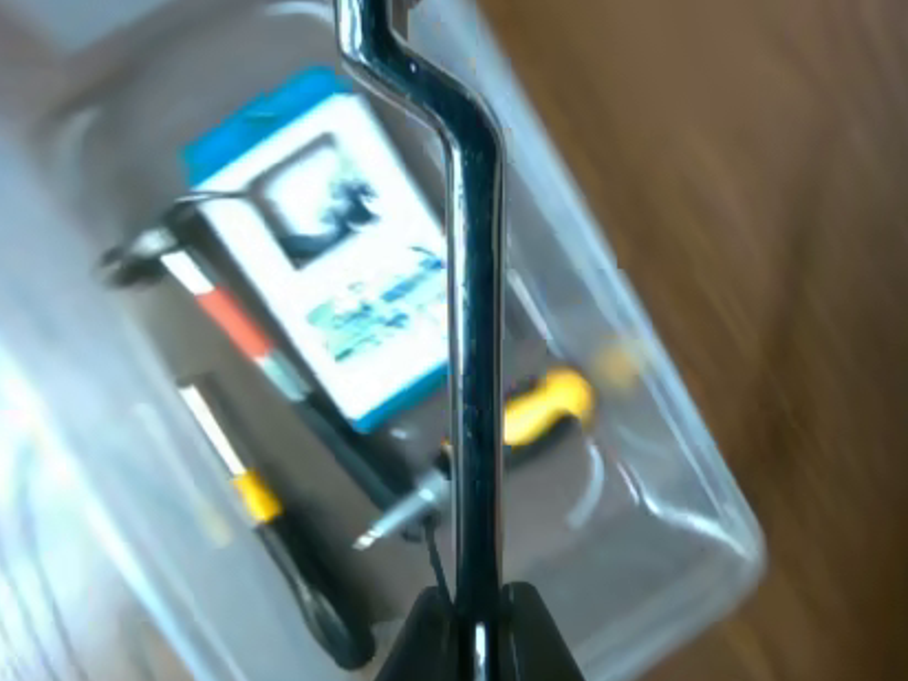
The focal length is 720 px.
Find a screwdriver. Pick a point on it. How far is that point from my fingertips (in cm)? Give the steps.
Where the fingertips would meet: at (468, 643), depth ≈ 9.5 cm
Screwdriver: at (336, 622), depth ≈ 31.3 cm
Ahead = object depth − fingertip depth = 31.3 − 9.5 = 21.8 cm
Right of the fingertips ≈ -5.8 cm
Down from the fingertips ≈ 7.1 cm
Straight-line distance = √(ahead² + right² + down²) = √(21.8² + (-5.8)² + 7.1²) = 23.6 cm
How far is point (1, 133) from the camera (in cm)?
31.5
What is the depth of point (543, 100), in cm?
33.5
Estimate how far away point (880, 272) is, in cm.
35.1
